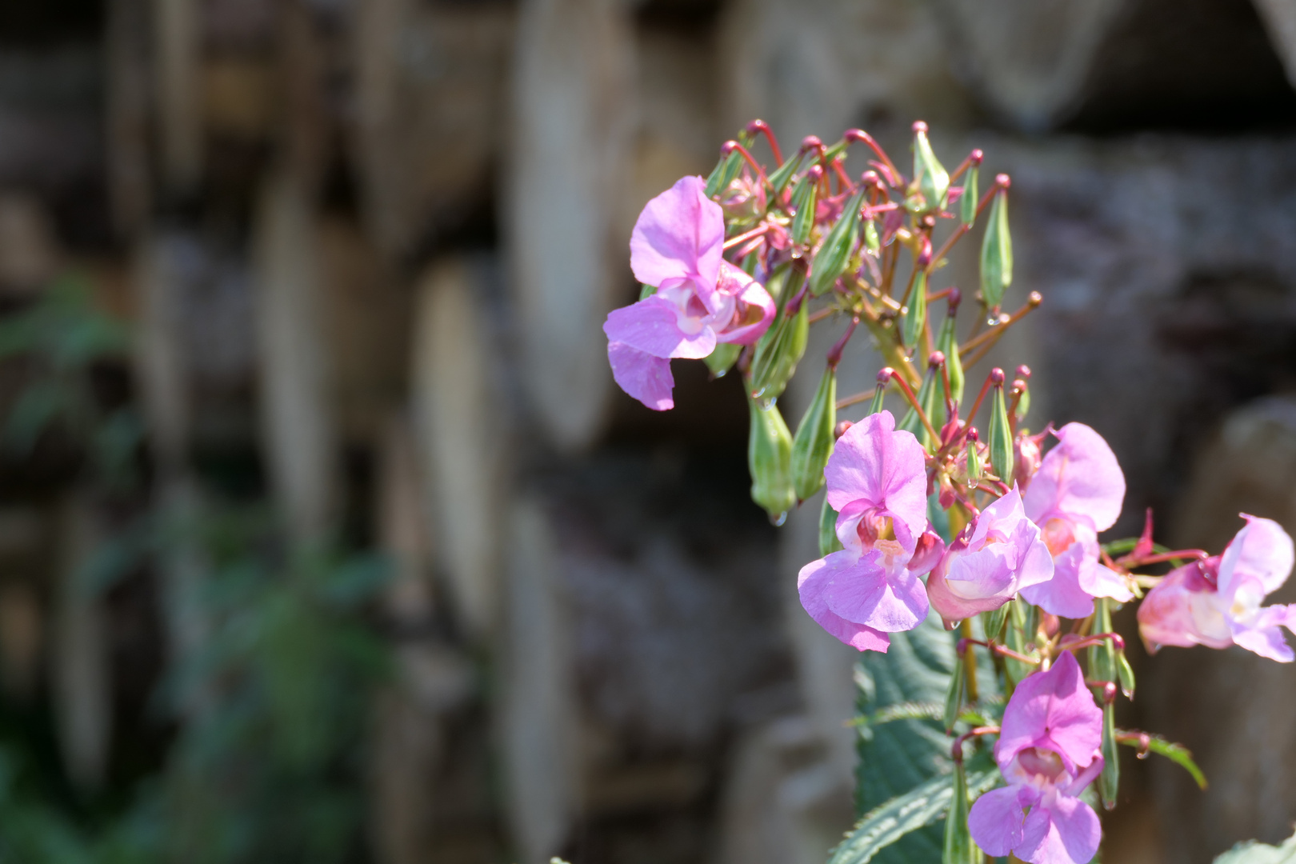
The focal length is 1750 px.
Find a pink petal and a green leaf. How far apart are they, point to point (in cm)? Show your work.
Pink petal: at (880, 474), depth ≈ 25.8 cm
Green leaf: at (1168, 753), depth ≈ 28.7 cm
Offset across the image ≈ 6.9 cm
Depth offset = 28.7 − 25.8 = 2.9 cm
Straight-line distance = √(offset across the image² + depth offset²) = √(6.9² + 2.9²) = 7.5 cm
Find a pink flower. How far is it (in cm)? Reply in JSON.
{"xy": [873, 538], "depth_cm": 26.2}
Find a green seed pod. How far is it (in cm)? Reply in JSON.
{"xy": [815, 438], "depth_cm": 28.8}
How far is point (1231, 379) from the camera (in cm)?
42.7
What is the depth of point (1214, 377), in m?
0.43
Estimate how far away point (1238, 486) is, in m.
0.39
